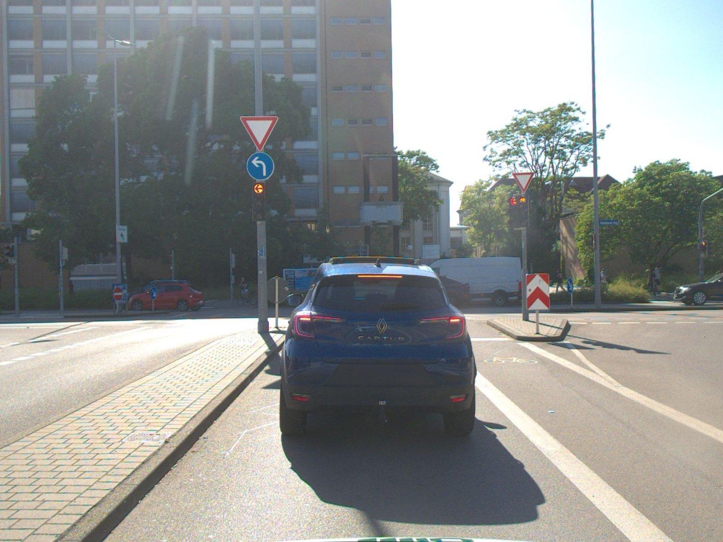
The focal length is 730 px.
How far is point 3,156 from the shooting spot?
80529 millimetres

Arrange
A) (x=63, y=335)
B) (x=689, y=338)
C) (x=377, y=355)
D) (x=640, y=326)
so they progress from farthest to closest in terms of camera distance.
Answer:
(x=63, y=335) > (x=640, y=326) > (x=689, y=338) > (x=377, y=355)

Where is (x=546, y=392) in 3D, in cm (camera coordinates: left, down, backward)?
(-236, 147, -924)

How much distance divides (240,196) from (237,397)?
49058mm

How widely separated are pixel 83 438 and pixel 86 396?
2.93m

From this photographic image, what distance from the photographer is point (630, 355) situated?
42.1ft

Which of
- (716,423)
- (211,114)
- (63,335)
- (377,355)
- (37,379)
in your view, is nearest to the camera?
(377,355)

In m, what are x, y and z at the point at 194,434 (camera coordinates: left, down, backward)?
(1.45, 1.35, -6.35)

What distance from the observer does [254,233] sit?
180 feet

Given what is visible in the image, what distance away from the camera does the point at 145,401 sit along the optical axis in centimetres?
775

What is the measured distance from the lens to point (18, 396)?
29.8ft

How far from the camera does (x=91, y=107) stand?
52.7m

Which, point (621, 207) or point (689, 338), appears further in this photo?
point (621, 207)

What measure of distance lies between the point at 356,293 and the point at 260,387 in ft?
11.4

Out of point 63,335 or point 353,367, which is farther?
point 63,335

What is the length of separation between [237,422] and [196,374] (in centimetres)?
253

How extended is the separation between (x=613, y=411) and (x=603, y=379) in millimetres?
2345

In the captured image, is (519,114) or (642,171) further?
(519,114)

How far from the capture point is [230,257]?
55461 millimetres

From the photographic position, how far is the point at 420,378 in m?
6.14

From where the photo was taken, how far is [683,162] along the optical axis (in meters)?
49.0

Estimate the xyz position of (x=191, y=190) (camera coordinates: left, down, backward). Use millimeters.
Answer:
(12246, -5566, -52954)

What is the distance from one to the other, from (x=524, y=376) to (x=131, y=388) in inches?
208
